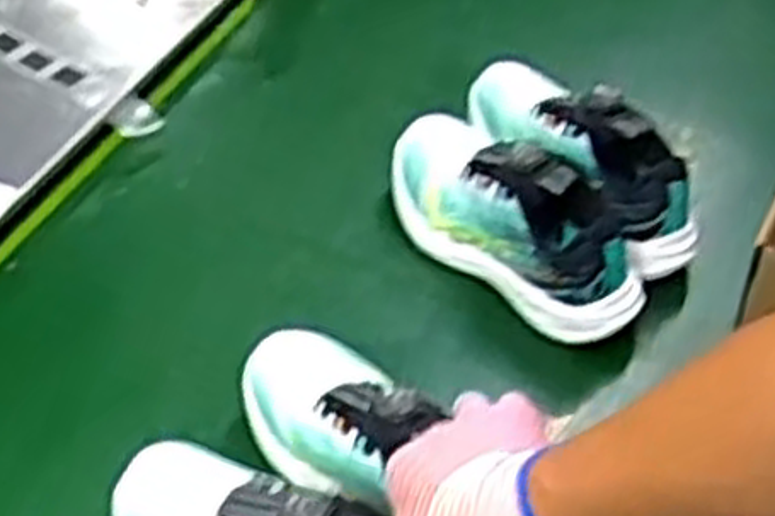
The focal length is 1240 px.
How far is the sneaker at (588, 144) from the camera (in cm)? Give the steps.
Edges: (486, 66), (695, 257)
Real size across the view ≈ 21.9 cm
Size in the image = √((695 − 486)² + (257 − 66)²) = 283 px
Depth = focal length × real size / size in the image = 1240 × 21.9 / 283 = 96.0 cm
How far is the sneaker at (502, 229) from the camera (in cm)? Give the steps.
Edges: (395, 141), (642, 308)
Real size across the view ≈ 22.3 cm
Size in the image = √((642 − 395)² + (308 − 141)²) = 298 px
Depth = focal length × real size / size in the image = 1240 × 22.3 / 298 = 92.8 cm
